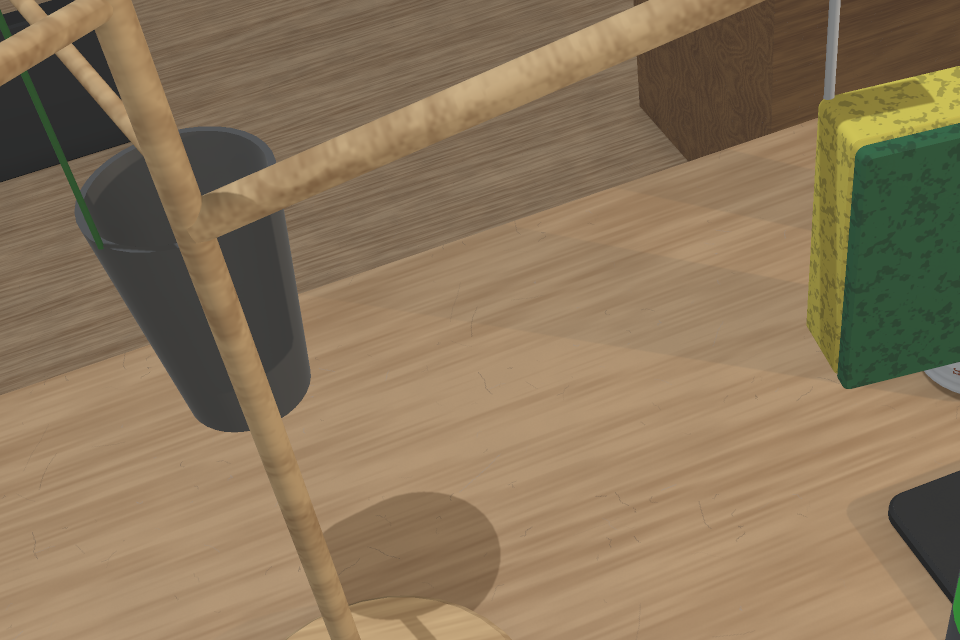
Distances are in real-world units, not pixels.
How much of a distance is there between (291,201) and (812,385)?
39.4 cm

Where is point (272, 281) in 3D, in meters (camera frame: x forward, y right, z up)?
(0.477, -0.078, 0.014)

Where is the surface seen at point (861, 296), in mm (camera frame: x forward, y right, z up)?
(370, 111, 7)

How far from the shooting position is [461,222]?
197.5 cm

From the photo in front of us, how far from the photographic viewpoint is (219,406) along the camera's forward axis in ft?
1.665

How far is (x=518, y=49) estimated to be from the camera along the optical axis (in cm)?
231.9

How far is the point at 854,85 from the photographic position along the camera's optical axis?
168.1 centimetres

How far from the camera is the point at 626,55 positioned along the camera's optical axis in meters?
0.330

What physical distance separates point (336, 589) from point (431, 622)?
0.121 metres

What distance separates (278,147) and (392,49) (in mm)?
334

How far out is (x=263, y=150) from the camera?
476mm

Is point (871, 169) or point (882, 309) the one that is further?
point (882, 309)

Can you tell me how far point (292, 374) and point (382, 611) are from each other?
13.0 centimetres

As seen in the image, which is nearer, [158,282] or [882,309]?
[882,309]

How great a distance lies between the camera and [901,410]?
639 mm

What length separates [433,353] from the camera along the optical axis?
0.714 meters

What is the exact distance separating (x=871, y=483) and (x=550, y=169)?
1471mm

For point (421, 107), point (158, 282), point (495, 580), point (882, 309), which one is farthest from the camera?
point (495, 580)

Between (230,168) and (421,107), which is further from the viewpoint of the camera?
(230,168)

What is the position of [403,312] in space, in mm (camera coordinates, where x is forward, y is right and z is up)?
(743, -45, 4)

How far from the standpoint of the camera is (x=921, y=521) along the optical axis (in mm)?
580

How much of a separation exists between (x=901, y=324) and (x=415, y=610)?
0.280m

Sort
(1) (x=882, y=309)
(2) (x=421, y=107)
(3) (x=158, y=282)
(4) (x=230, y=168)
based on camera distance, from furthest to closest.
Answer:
(4) (x=230, y=168) → (3) (x=158, y=282) → (1) (x=882, y=309) → (2) (x=421, y=107)
